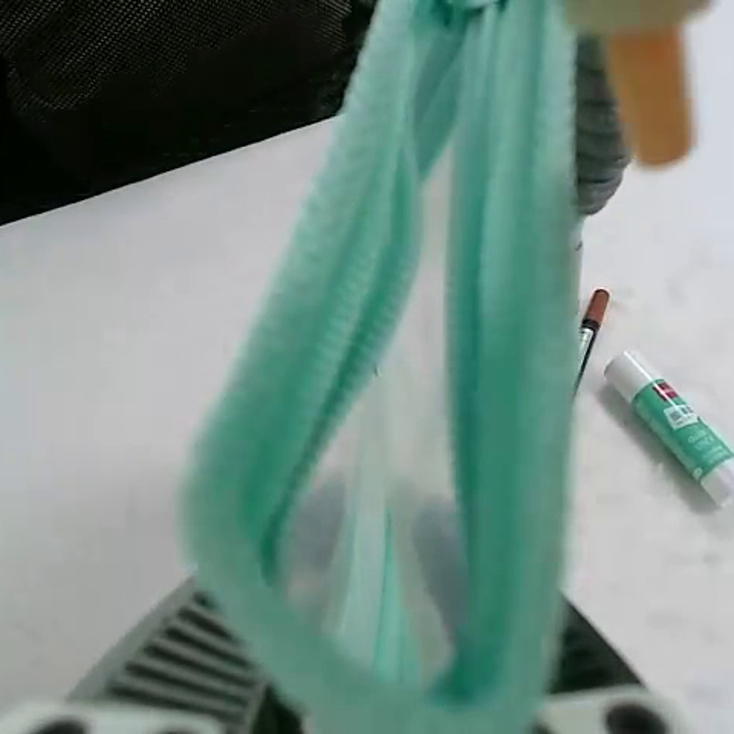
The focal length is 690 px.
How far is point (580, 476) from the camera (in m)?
0.310
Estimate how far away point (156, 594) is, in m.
0.291
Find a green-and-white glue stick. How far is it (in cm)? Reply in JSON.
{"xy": [725, 477], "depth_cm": 28.9}
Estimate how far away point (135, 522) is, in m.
0.314
